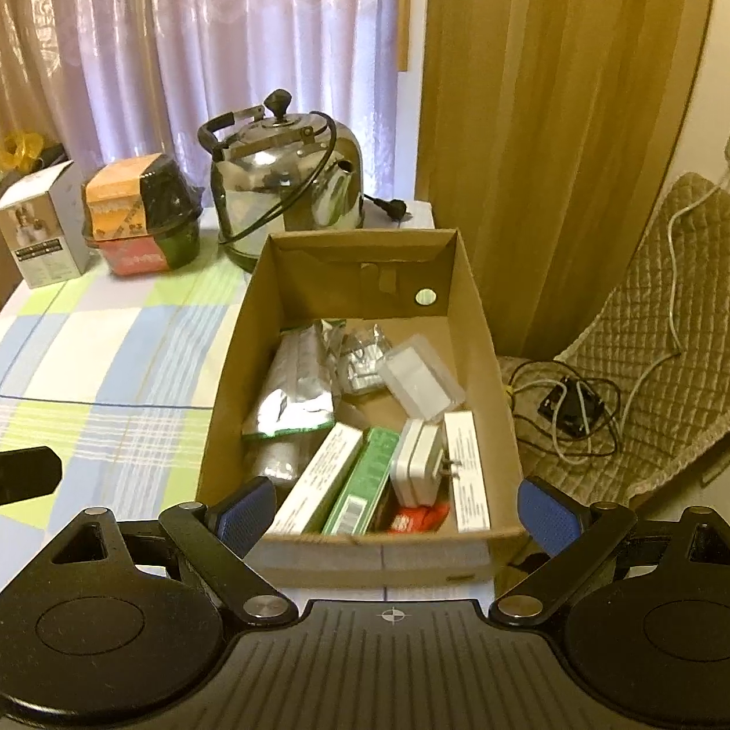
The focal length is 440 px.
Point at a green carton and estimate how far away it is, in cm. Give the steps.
Position in the image: (368, 481)
Endpoints: (348, 477), (382, 492)
Apparent size = sqrt((382 - 348)^2 + (492 - 477)^2) = 37 px
Physical size: about 3.0 cm
Depth = focal length * physical size / apparent size = 440 * 3.0 / 37 = 35.7 cm
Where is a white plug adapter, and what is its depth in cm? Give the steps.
Position in the image: (420, 463)
Endpoints: (411, 508), (421, 420)
Apparent size = sqrt((421 - 411)^2 + (508 - 420)^2) = 89 px
Physical size: about 7.6 cm
Depth = focal length * physical size / apparent size = 440 * 7.6 / 89 = 37.6 cm
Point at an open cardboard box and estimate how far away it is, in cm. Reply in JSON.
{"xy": [231, 382], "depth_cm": 33.8}
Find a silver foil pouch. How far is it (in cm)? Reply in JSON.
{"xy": [289, 394], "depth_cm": 37.2}
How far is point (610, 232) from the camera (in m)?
0.801
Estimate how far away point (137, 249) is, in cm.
55.0
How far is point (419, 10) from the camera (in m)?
0.676
